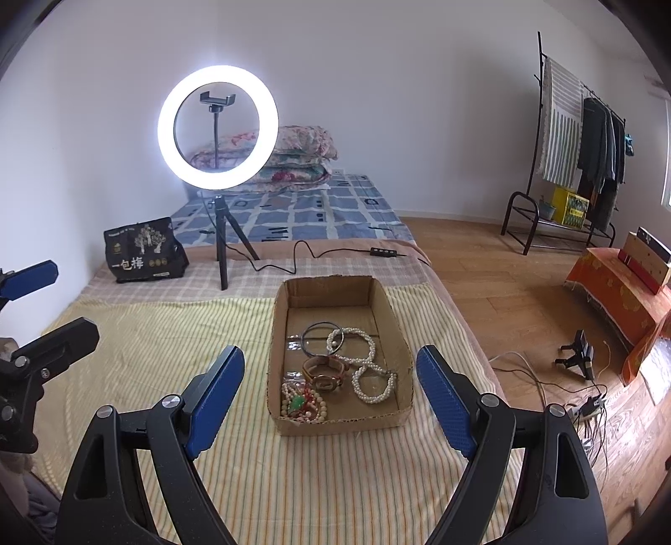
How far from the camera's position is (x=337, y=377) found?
32.1 cm

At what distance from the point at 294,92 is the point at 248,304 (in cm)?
149.4

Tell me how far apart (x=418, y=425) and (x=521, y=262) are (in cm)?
153.6

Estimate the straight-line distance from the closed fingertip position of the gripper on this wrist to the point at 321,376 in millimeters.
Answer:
208

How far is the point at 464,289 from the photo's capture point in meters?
1.097

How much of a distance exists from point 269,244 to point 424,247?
1.035 meters

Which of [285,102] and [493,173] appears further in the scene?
[493,173]

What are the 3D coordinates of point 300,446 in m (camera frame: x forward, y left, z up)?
(0.267, 0.036, -0.205)

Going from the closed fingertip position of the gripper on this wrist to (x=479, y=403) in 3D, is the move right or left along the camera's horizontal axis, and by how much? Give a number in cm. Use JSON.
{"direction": "right", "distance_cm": 4.8}

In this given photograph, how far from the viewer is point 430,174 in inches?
64.87

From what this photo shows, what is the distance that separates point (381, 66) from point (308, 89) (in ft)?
1.645

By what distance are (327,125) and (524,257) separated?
1.568 meters

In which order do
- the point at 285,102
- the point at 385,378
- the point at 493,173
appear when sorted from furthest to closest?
the point at 493,173 → the point at 285,102 → the point at 385,378

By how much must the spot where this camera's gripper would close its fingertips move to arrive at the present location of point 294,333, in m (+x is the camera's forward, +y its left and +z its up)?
(0.291, 0.060, -0.053)

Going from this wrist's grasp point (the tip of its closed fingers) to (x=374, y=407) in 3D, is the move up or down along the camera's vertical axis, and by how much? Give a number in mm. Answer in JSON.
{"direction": "down", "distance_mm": 133}

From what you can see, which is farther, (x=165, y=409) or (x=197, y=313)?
(x=197, y=313)

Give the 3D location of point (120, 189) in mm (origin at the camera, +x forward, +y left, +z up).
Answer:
(648, 742, 316)

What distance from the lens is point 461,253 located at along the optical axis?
1.385m

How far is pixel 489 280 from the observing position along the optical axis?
3.797 feet

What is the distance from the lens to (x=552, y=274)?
120.4 centimetres

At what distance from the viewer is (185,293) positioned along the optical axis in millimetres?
511

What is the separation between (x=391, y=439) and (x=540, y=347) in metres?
0.920

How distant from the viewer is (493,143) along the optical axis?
1472 mm

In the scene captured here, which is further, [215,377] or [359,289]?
[359,289]

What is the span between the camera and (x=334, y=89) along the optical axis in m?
1.317

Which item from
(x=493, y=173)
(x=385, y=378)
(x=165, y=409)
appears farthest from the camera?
(x=493, y=173)

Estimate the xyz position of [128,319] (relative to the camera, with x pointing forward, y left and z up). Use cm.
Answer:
(42.6, 43.2, -8.8)
